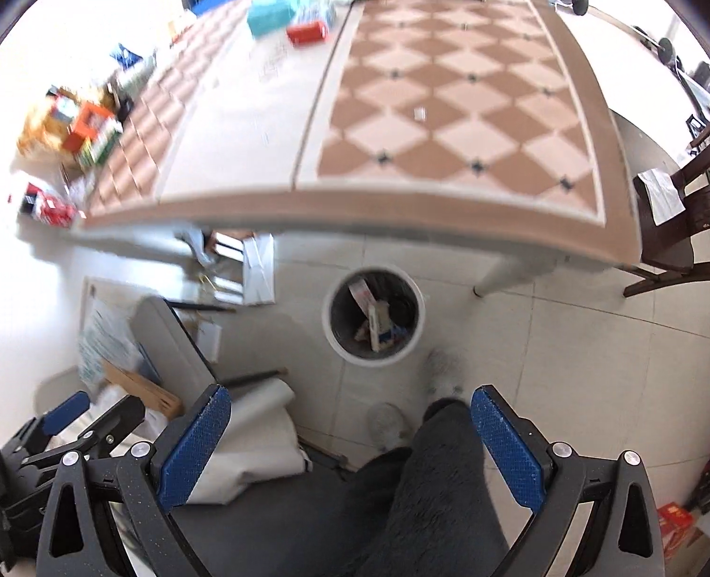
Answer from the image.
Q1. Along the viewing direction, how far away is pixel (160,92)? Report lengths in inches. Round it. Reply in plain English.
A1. Pixel (160,92) lies at roughly 16 in from the camera.

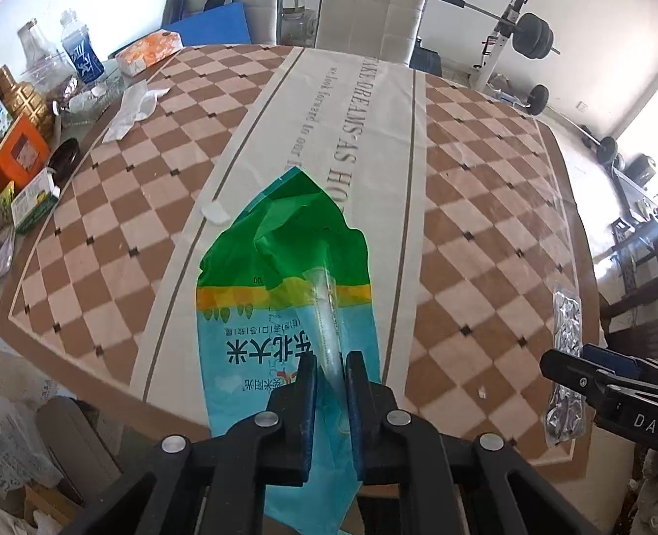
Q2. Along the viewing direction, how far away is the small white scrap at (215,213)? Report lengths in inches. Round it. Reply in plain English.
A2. The small white scrap at (215,213) lies at roughly 14 in from the camera.

